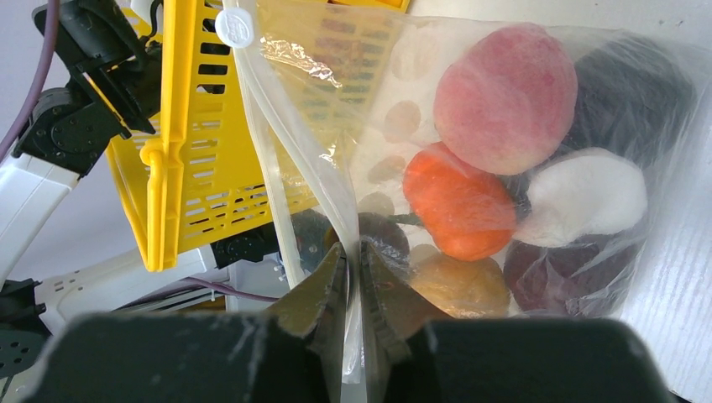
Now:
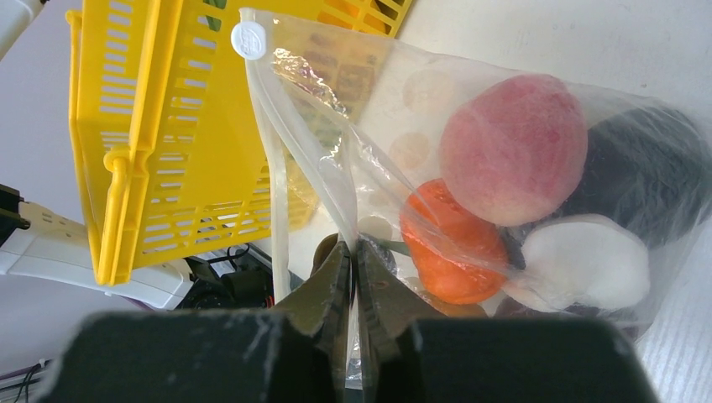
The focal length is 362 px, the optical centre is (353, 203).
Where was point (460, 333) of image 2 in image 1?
on the gripper
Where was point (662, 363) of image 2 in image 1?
[685, 242]
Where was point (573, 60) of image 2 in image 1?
out of view
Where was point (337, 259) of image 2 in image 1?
on the gripper
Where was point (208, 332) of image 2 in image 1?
on the gripper
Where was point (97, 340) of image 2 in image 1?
on the gripper
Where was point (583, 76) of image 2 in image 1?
out of view
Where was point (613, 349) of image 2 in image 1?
on the gripper
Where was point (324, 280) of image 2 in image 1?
on the gripper
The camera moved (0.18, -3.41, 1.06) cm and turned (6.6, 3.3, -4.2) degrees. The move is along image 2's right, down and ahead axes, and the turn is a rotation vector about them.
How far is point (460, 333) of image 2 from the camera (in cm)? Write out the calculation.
In image 1: it moves with the camera, so can't triangulate
Depth ≈ 3.2 cm
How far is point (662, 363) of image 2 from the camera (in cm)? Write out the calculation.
In image 1: (685, 242)
Lens distortion: too large to triangulate
Depth ≈ 21.8 cm
